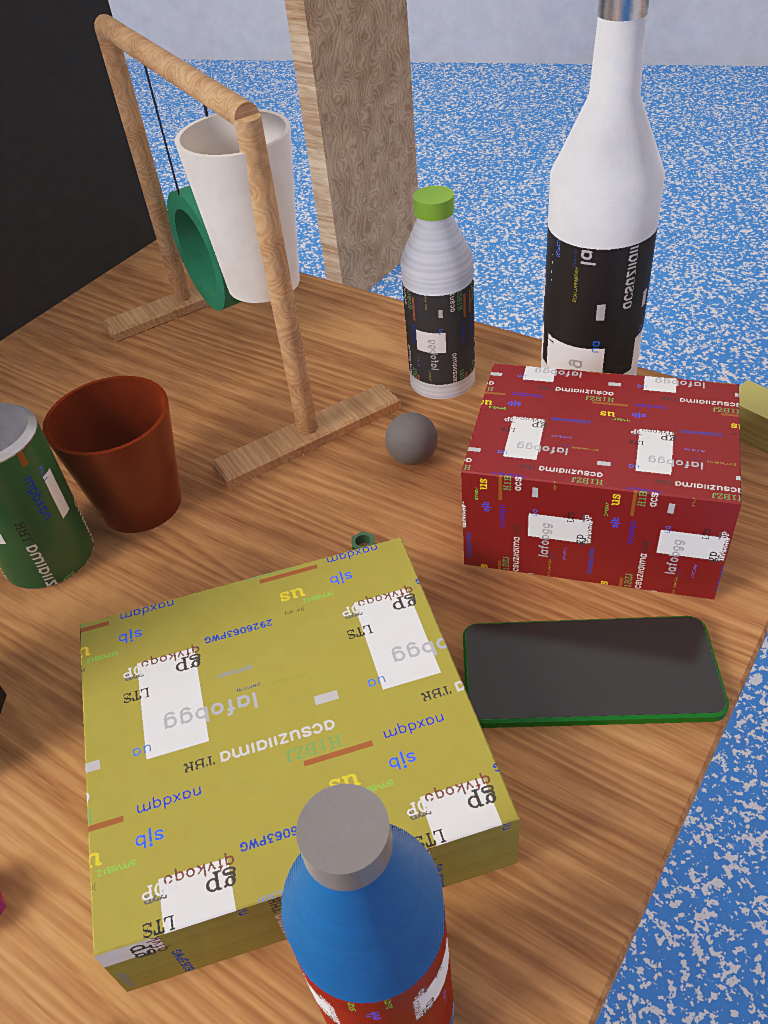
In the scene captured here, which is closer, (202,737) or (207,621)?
(202,737)

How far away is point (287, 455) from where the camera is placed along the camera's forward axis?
0.687 metres

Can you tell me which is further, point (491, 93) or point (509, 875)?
point (491, 93)

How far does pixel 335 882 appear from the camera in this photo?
10.70 inches

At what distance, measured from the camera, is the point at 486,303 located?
2.327 m

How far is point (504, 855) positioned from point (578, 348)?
37.3cm

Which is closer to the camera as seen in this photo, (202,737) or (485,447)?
(202,737)

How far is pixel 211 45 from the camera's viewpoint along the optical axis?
12.763 ft

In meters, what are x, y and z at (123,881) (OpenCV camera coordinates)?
(-0.123, 0.175, 0.412)

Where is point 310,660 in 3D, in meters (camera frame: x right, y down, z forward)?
(-0.042, 0.084, 0.492)

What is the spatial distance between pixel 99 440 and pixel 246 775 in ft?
1.052

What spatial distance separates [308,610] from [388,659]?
2.40 inches

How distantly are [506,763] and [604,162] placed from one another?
37.9 centimetres

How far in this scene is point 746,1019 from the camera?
1.108 metres

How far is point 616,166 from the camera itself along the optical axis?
55.8 cm

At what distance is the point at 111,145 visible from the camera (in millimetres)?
889

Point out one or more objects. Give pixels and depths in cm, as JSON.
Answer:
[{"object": "bottle", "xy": [604, 210], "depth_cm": 57.2}, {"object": "phone", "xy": [593, 672], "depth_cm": 52.2}]

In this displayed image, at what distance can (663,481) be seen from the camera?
517mm
